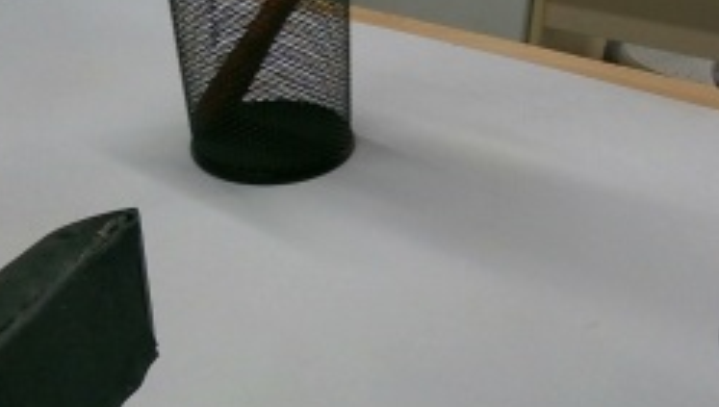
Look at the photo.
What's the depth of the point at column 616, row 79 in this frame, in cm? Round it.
46 cm
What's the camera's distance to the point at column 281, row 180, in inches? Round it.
12 in
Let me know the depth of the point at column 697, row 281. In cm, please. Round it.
23 cm
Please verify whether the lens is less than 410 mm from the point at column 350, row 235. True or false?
true
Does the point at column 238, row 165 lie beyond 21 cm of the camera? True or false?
true
